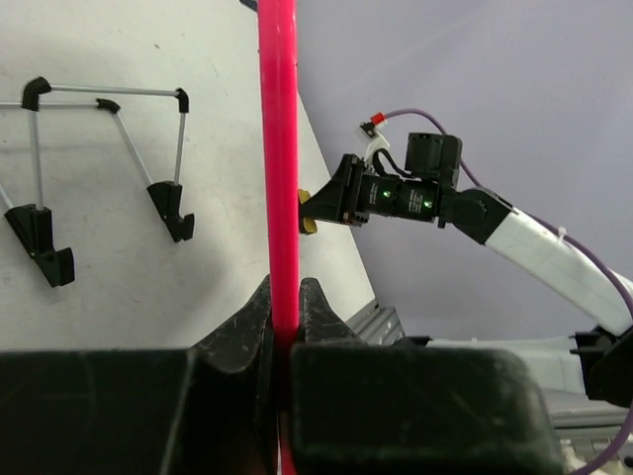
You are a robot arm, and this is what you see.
> How far off is point (282, 251) from point (82, 202)? Give it in millimetres. A rough figure will do.
A straight line from point (82, 202) to point (282, 251) would be 360 millimetres long.
> What distance separates point (344, 381) from the camera? Give it in millimetres. A rough figure will do.
The distance between the camera and point (344, 381) comes out to 33 millimetres.
> What depth would a depth sensor at the camera report for point (313, 310)? Give it in millimetres. A rough figure will do.
Relative to the camera, point (313, 310) sits at a depth of 107 millimetres.
> What depth does the camera see point (221, 193) at? Give it in millimetres. A rough figure will do.
Point (221, 193) has a depth from the camera of 542 millimetres.
> Not the pixel distance, the real one: how far is point (344, 381) from point (313, 310)? Give it in millimetres. A rough figure will do.
The Euclidean distance from point (344, 381) to point (313, 310) measures 75 millimetres.
